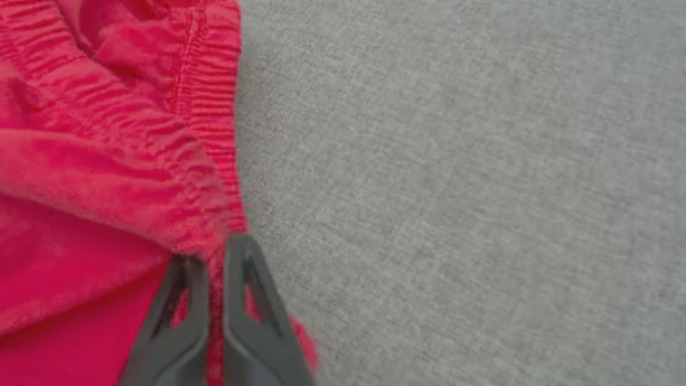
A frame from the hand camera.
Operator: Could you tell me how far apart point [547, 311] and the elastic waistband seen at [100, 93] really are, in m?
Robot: 0.125
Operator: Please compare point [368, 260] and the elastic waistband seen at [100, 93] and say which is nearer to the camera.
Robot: elastic waistband seen at [100, 93]
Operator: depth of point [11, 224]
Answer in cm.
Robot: 10.8
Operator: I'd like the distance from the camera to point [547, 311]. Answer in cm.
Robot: 15.8
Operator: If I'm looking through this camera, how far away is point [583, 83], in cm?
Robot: 20.4
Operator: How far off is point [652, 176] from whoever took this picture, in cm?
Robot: 18.5
